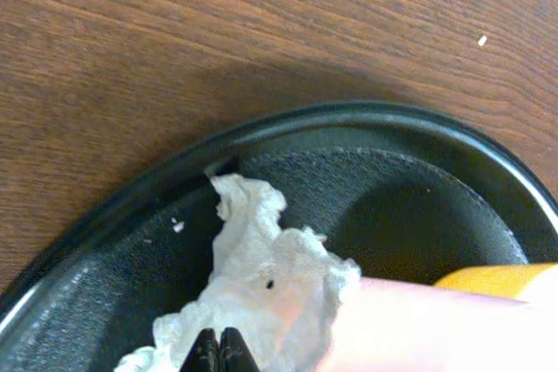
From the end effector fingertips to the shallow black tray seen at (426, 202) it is 145 millimetres.
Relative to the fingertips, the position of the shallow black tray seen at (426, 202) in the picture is higher.
